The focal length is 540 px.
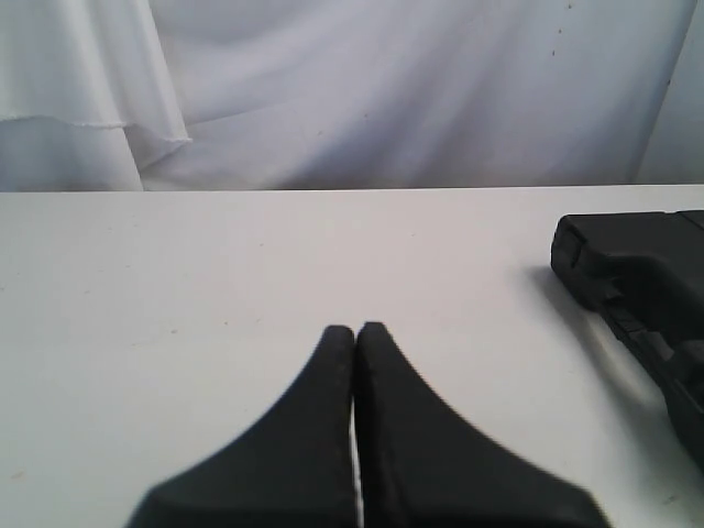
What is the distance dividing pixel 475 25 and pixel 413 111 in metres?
0.15

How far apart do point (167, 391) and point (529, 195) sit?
18.90 inches

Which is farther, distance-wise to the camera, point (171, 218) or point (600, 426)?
point (171, 218)

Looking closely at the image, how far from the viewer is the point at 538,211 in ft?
2.07

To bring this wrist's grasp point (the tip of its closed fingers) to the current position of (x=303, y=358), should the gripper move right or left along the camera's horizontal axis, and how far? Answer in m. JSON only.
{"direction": "left", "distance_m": 0.038}

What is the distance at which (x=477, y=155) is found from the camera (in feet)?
2.88

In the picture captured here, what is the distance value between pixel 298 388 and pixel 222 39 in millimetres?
774

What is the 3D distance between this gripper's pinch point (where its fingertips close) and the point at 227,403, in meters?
0.29

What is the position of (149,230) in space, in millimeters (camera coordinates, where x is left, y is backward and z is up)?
(226, -612, 10)

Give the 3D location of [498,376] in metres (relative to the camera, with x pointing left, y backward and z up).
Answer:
(-0.108, -0.396, -0.100)

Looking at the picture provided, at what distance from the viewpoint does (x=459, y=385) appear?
0.39 m

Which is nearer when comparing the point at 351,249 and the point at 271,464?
the point at 271,464

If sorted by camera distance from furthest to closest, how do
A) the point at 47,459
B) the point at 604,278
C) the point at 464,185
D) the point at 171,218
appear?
1. the point at 464,185
2. the point at 171,218
3. the point at 604,278
4. the point at 47,459

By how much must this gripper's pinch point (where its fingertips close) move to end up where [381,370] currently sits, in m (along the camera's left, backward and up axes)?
(-0.004, 0.026, 0.009)

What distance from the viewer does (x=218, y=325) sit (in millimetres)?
456

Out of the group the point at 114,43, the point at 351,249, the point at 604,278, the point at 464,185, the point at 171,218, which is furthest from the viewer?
the point at 464,185

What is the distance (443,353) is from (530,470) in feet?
1.19

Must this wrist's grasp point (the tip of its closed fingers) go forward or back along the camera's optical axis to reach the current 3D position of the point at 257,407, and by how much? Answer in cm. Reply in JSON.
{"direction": "forward", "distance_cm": 25.6}

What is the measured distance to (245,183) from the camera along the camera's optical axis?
0.87 meters

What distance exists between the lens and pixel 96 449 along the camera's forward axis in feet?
1.14

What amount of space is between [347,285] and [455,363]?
136 millimetres

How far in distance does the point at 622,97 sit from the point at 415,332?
617 millimetres

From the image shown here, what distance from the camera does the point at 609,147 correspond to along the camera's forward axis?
0.88 m

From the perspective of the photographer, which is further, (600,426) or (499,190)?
(499,190)

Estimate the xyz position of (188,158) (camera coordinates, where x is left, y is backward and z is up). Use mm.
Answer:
(254, -856, 127)

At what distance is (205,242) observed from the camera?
583 mm

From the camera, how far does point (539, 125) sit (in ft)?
2.82
